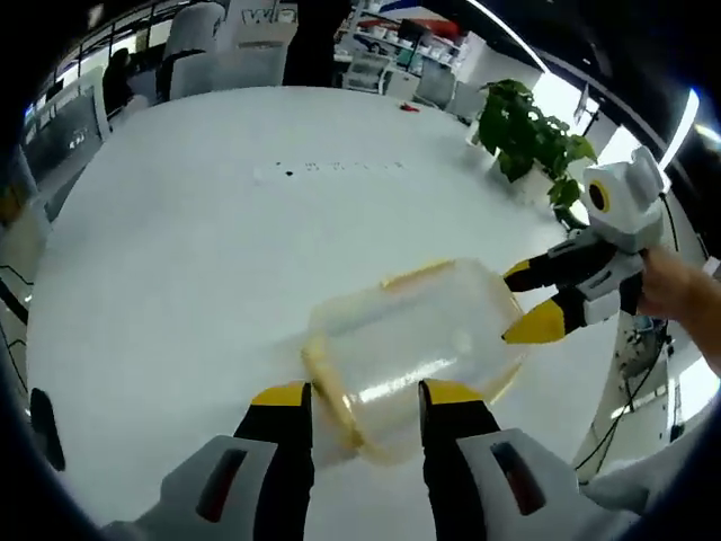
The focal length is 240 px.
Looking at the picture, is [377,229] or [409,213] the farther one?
[409,213]

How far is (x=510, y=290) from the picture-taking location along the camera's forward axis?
21.1 centimetres

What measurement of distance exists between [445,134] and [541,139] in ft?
1.190

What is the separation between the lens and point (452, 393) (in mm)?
87

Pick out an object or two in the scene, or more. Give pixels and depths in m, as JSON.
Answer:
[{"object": "green potted plant", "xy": [530, 141], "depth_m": 0.389}]

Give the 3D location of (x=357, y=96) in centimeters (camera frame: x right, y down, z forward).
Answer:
(-3.0, -63.4, 69.2)

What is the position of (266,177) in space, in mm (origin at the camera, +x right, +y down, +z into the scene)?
(-142, -135, 302)

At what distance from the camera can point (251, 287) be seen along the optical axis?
0.683 ft

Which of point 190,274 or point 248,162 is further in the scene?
point 248,162

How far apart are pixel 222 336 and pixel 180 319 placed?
0.157 ft

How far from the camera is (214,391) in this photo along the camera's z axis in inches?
5.75

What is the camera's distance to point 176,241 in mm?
207

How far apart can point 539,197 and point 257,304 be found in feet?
2.126

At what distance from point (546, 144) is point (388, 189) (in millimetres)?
417

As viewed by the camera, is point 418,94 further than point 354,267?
Yes

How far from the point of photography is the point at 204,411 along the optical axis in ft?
0.436

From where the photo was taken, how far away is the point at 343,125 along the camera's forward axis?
0.473 metres

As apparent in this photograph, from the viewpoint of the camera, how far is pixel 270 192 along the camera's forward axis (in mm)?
286
